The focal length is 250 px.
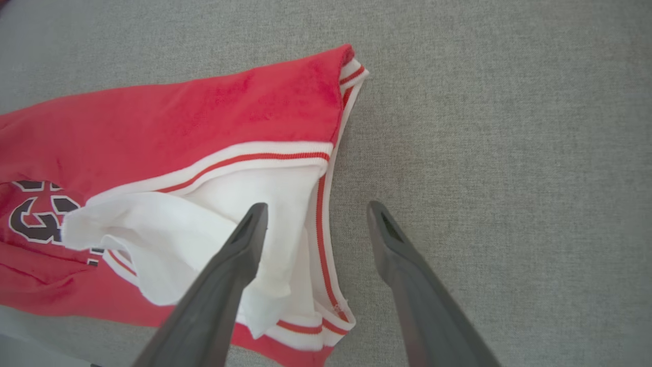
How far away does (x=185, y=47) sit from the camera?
18.3cm

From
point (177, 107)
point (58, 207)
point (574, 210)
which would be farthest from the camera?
point (58, 207)

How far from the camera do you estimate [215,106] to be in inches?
5.81

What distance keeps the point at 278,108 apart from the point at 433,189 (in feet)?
0.307

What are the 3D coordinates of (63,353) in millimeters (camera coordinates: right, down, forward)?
(-219, 144, 192)

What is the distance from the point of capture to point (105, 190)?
0.154 metres

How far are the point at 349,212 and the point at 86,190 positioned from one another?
0.564ft

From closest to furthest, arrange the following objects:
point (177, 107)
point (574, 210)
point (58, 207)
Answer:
point (574, 210), point (177, 107), point (58, 207)

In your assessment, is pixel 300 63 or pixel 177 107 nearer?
pixel 300 63

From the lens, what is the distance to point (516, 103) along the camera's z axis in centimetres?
13.3

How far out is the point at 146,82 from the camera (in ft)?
0.605

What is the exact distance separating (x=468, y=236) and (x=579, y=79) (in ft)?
0.348

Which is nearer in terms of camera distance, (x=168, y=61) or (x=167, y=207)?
(x=167, y=207)

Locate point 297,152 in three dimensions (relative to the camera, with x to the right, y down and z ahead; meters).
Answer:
(-0.013, -0.014, 0.118)

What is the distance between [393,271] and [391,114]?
0.318 feet

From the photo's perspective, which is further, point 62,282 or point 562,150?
point 62,282

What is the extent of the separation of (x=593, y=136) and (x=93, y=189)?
0.295m

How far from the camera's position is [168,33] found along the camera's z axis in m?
0.190

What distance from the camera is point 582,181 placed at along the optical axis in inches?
4.83

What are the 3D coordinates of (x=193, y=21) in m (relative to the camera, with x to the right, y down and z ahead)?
(-0.102, -0.124, 0.187)

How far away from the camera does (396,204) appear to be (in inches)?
5.45

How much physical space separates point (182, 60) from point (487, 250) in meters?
0.234

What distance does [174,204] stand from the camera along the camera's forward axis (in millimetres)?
130
